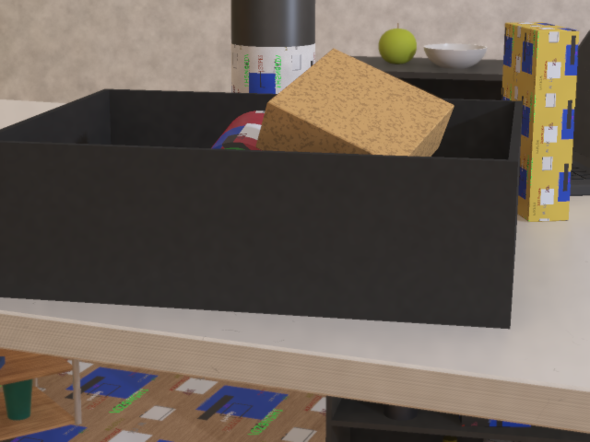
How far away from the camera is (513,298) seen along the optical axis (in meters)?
0.94

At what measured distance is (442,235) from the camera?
2.828 ft

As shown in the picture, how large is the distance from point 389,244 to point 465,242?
0.174ft

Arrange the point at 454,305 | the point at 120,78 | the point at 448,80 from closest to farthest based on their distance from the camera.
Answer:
the point at 454,305 → the point at 448,80 → the point at 120,78

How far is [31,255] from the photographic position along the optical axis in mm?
925

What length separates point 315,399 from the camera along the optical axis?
3.09 metres

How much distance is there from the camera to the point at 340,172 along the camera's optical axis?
0.86 m

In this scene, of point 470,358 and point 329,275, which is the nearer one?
point 470,358

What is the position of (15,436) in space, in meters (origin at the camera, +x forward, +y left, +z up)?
(2.852, 0.647, -0.500)

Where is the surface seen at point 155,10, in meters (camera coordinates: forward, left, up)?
(4.525, 0.512, 0.773)

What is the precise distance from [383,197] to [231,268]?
124mm

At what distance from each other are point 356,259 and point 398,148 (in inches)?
3.44

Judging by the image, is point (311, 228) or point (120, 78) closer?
point (311, 228)

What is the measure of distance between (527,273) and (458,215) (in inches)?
6.92

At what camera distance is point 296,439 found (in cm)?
284.6

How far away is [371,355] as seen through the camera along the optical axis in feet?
2.67

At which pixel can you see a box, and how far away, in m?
(545, 113), 1.155 m

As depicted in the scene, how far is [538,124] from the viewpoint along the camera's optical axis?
1156 mm
